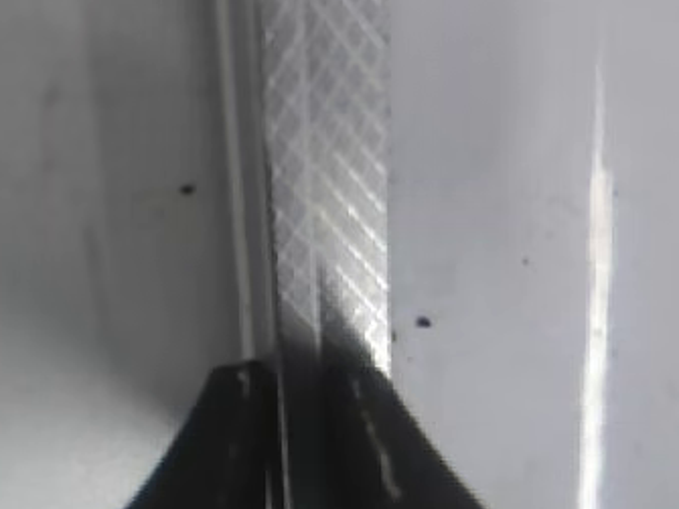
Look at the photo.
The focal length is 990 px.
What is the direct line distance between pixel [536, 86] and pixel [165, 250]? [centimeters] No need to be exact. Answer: 5 centimeters
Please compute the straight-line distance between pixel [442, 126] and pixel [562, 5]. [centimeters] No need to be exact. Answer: 2 centimeters
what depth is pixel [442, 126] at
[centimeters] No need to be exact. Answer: 12 centimeters
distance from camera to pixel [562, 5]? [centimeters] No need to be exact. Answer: 12 centimeters
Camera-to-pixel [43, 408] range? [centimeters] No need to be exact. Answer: 12 centimeters
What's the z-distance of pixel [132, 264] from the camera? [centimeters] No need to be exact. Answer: 12 centimeters
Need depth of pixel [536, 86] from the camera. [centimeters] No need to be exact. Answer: 13 centimeters
